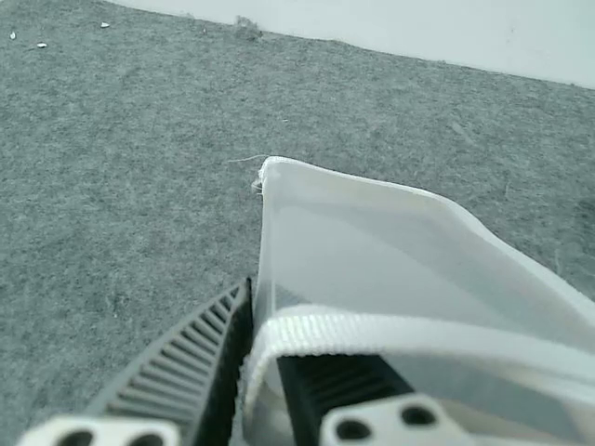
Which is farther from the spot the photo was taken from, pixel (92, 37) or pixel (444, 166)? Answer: pixel (92, 37)
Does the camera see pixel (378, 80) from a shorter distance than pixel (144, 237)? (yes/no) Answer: no
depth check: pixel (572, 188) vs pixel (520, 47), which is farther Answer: pixel (520, 47)
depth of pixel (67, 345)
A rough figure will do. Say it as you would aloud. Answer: twenty-four centimetres
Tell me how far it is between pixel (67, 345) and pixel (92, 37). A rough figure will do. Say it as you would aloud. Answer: thirty-three centimetres
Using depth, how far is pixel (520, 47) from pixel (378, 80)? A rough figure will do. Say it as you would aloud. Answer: fifteen centimetres
